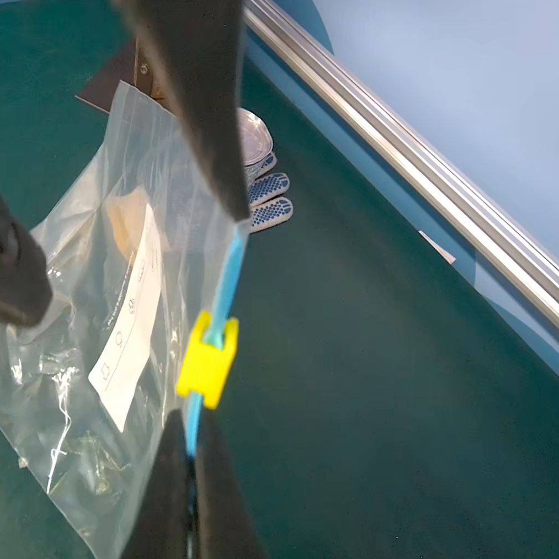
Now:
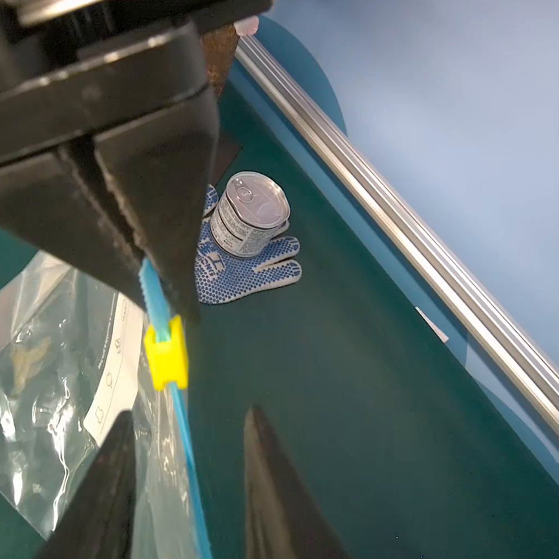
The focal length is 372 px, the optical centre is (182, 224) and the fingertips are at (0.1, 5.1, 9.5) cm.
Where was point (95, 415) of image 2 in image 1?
[101, 371]
